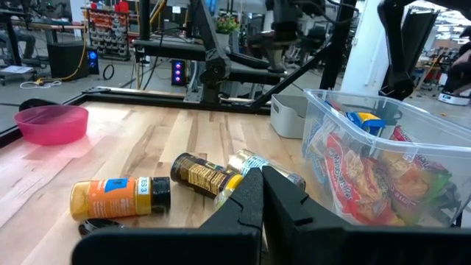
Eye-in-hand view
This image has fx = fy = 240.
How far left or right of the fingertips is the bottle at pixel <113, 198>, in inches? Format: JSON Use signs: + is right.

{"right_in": -6.1}

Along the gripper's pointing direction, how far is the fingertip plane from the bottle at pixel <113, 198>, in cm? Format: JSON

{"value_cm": 13.9}

